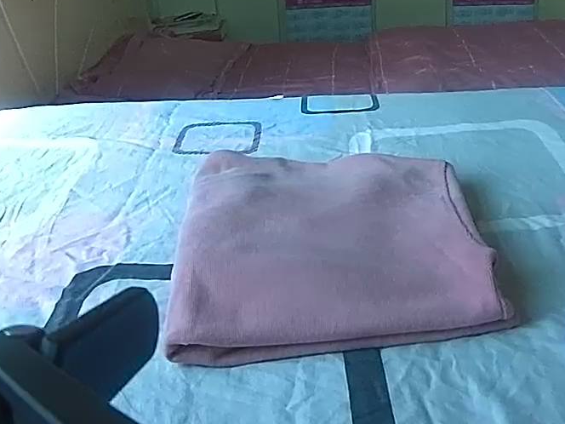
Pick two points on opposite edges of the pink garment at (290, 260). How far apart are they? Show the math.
Physical size ~ 23.7 cm
Endpoints: (175, 260), (495, 260)
Size in pixels = 495 - 175 = 320 px
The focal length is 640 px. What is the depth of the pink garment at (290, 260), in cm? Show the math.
Depth = focal length * physical size / size in pixels = 640 * 23.7 / 320 = 47.4 cm
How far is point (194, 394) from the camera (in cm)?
37.1
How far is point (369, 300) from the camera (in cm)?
42.8
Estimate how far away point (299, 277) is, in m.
0.443
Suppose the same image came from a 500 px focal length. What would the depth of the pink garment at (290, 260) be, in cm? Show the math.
Depth = focal length * physical size / size in pixels = 500 * 23.7 / 320 = 37.0 cm
